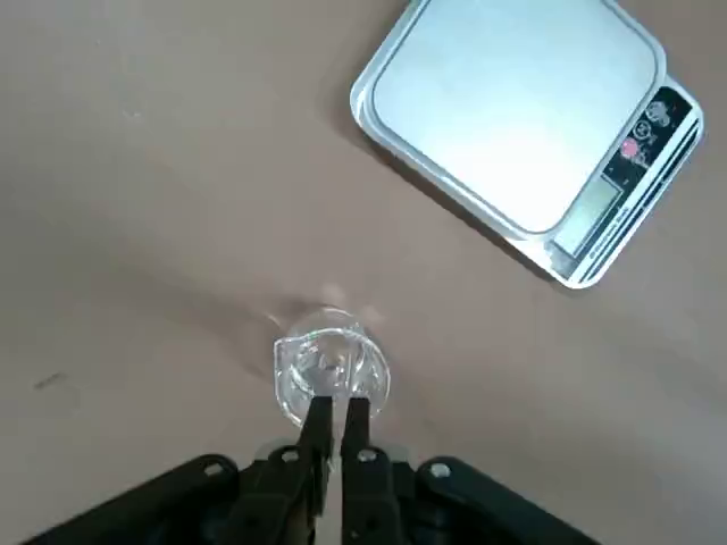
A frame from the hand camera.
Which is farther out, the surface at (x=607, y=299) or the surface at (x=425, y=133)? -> The surface at (x=607, y=299).
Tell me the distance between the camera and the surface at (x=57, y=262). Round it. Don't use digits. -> Twenty-seven centimetres.
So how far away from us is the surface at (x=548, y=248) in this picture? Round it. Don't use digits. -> Twenty-nine centimetres.
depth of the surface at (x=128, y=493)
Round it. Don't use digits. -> Ten centimetres.
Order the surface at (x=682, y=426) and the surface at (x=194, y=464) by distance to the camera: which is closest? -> The surface at (x=194, y=464).
